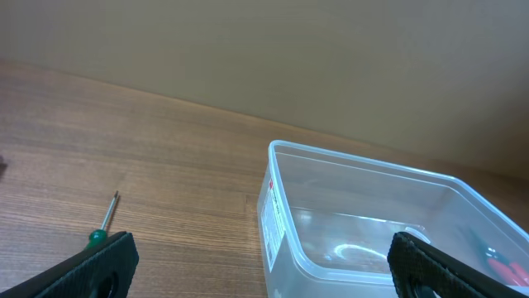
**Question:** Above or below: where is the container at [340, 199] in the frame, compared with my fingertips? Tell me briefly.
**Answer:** The container at [340, 199] appears above the fingertips in the frame.

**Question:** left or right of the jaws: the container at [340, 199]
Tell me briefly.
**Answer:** Right, I think.

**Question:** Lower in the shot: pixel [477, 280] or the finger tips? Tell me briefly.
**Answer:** Pixel [477, 280] is lower in the shot.

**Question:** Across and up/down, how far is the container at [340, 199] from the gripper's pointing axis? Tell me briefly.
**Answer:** Shift 110 millimeters to the right and 164 millimeters down.

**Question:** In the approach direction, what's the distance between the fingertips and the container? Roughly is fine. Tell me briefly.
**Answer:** Approximately 249 millimeters.

